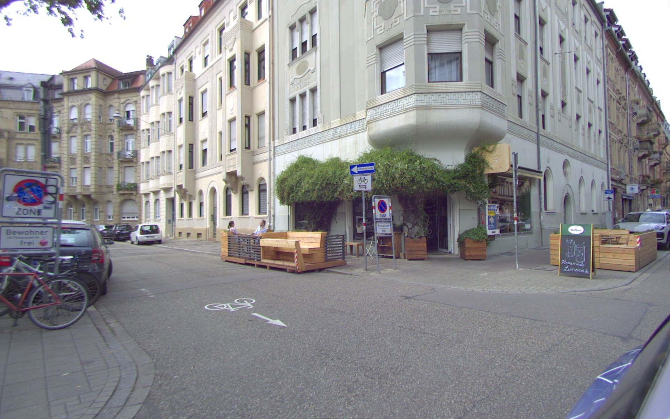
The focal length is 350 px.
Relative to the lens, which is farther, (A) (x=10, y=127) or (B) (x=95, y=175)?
(A) (x=10, y=127)

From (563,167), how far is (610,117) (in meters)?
12.7

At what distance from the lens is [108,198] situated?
4106 centimetres

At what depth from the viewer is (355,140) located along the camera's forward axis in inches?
546

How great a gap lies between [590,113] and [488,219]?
56.5ft

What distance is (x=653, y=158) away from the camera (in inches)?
1665

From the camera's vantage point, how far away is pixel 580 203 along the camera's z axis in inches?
799

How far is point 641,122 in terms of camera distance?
36168mm

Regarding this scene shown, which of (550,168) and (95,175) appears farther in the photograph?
(95,175)

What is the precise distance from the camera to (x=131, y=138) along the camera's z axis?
4352cm

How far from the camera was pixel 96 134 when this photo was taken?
40547mm

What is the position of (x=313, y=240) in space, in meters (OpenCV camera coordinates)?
(-0.54, 1.06, 10.94)

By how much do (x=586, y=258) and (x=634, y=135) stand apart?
34564 millimetres

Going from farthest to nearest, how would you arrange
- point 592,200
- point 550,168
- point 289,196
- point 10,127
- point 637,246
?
1. point 10,127
2. point 592,200
3. point 550,168
4. point 289,196
5. point 637,246

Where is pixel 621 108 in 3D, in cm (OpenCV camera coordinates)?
(2555, -820, 3044)

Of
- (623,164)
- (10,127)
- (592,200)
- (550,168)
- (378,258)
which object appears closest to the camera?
(378,258)

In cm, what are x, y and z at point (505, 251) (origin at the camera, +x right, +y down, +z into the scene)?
(647, 163, 1279)

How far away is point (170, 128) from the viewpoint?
105ft

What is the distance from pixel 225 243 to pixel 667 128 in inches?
2693

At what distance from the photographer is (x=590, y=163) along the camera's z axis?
22.0 metres

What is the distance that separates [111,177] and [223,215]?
1045 inches

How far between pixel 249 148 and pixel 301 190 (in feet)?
24.0

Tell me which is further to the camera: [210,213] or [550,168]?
[210,213]
